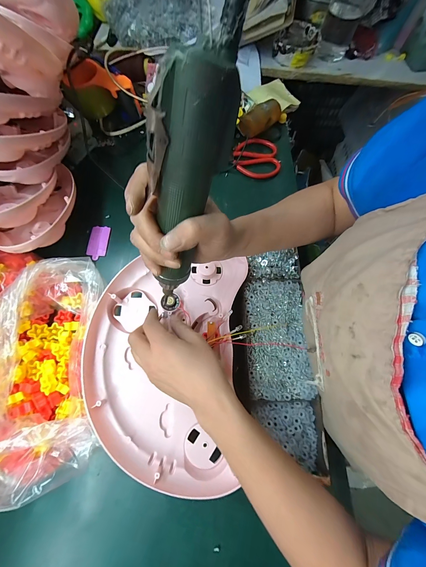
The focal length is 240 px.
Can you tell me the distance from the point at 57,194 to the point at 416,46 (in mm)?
920

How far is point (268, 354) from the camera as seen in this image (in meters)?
0.363

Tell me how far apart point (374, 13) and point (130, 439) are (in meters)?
0.958

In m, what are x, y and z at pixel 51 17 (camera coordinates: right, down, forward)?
(-0.239, -0.396, 0.351)

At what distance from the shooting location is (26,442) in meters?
0.284

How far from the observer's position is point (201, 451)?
1.032 feet

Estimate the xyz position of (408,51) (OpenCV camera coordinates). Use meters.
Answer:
(0.505, -0.599, 0.609)

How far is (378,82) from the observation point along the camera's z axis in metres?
0.600

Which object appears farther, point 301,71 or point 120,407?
point 301,71

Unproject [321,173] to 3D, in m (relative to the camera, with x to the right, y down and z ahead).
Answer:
(0.499, -0.506, 1.082)

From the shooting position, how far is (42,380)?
332 millimetres

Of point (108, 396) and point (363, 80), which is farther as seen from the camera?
point (363, 80)

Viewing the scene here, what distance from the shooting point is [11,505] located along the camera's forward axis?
9.88 inches

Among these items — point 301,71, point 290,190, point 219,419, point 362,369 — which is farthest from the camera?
point 301,71

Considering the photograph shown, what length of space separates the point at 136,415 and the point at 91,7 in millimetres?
913

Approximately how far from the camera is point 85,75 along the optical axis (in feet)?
1.650

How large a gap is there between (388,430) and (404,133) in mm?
269

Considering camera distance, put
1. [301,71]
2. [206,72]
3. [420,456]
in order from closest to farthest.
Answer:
[206,72], [420,456], [301,71]

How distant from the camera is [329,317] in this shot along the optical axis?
0.774 feet

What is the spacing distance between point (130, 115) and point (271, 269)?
1.580 ft

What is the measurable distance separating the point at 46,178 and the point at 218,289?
0.336 meters

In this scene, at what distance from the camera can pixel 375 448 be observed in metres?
0.192

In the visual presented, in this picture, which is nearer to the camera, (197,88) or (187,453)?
(197,88)
